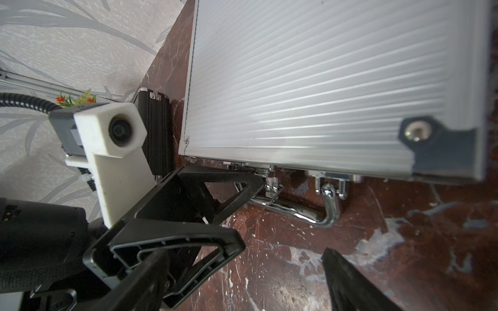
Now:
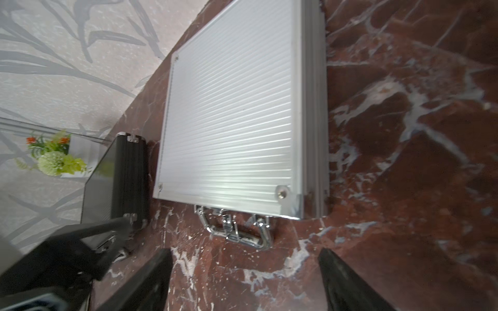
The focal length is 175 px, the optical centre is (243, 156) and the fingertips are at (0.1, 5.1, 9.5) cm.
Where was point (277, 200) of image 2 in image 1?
[405, 145]
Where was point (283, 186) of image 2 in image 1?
[421, 120]
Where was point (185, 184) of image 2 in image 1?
[220, 137]
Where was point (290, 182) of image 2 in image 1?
[444, 108]
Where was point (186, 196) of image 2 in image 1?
[223, 150]
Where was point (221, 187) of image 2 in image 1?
[276, 134]
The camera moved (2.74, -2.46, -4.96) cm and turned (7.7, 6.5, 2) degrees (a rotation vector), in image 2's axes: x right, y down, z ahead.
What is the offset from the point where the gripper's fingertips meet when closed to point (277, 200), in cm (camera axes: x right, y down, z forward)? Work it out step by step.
Same point in image 1: (405, 145)
Lens distortion: small
Corrected for the turn = (405, 145) rotated by (-7.7, -6.5, -2) degrees = (371, 164)
Shift in x = 371 - 277 = 94 px
Pixels from centre = 371 - 243 = 128 px
Depth = (focal length × move right - pixels from centre × move ahead) / shift = (175 × 2.74 - 128 × (-4.96)) / 94 = (479.5 - (-634.88)) / 94 = 1114.38 / 94 = 11.9 cm
Right of the camera ≈ 2.3 cm
Down from the camera ≈ 2.8 cm
From the fingertips = (right, down, depth) - fingertips = (2.3, 2.8, 11.9) - (0.1, 5.1, 9.5) = (2.2, -2.3, 2.4) cm
Between the fingers? no
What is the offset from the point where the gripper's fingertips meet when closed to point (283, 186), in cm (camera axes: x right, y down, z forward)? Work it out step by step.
Same point in image 1: (421, 120)
Lens distortion: small
Corrected for the turn = (421, 120) rotated by (-7.7, -6.5, -2) degrees = (381, 141)
Shift in x = 381 - 283 = 98 px
Pixels from centre = 381 - 243 = 138 px
Depth = (focal length × move right - pixels from centre × move ahead) / shift = (175 × 2.74 - 138 × (-4.96)) / 98 = (479.5 - (-684.48)) / 98 = 1163.98 / 98 = 11.9 cm
Right of the camera = (x - centre x) × depth / focal length = (283 - 243) × 11.9 / 175 = 2.7 cm
Down from the camera = (y - centre y) × depth / focal length = (186 - 156) × 11.9 / 175 = 2.0 cm
From the fingertips = (right, down, depth) - fingertips = (2.7, 2.0, 11.9) - (0.1, 5.1, 9.5) = (2.6, -3.1, 2.4) cm
Between the fingers? no
